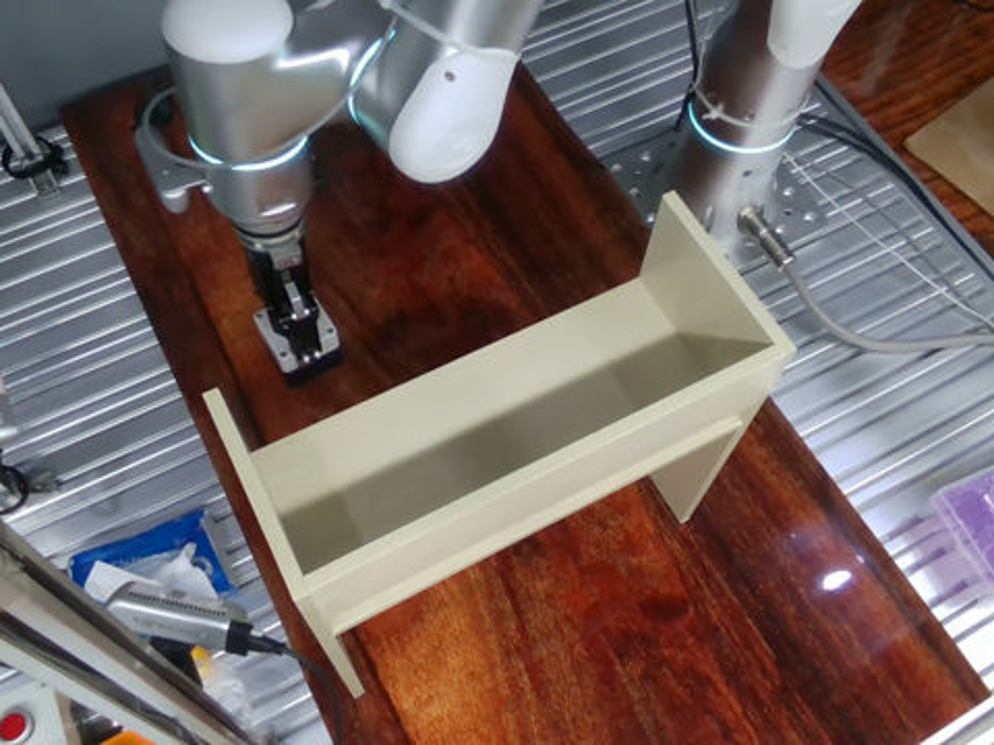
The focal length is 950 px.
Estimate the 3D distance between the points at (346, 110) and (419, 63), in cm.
9.3
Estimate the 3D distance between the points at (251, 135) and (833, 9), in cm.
55.8
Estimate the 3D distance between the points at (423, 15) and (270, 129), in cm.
15.9
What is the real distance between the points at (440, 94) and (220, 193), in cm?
23.5
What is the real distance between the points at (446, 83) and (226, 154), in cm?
20.0
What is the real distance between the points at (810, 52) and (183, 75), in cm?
60.7
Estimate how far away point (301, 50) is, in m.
0.718
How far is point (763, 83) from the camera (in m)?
0.987
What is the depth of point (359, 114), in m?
0.760
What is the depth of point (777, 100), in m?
1.007
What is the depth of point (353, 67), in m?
0.740
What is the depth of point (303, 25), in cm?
71.4
